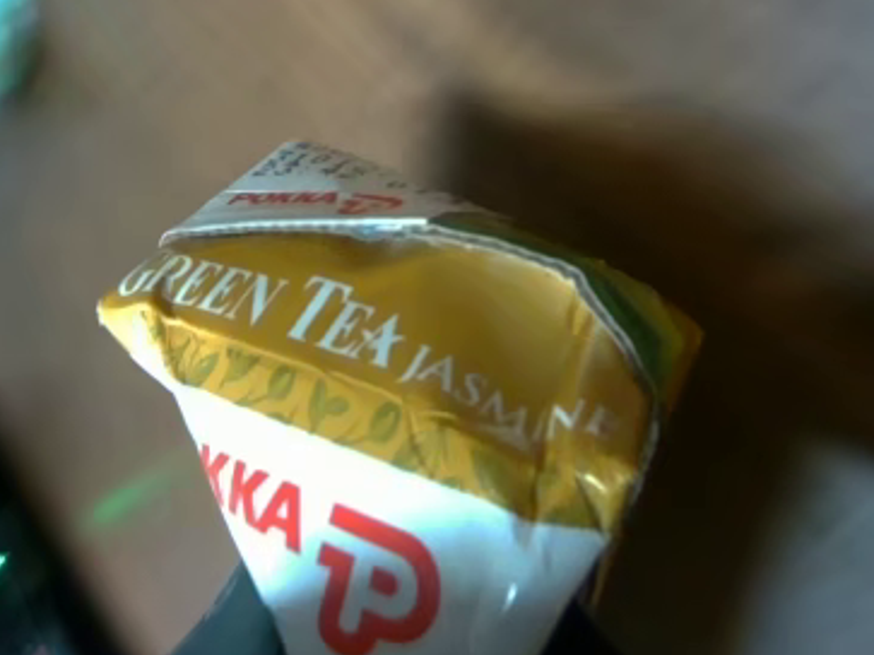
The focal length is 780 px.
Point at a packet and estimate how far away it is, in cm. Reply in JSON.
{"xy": [420, 372], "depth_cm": 6.5}
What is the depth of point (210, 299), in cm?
7.5
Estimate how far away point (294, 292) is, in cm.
7.4
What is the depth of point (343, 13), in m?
0.126
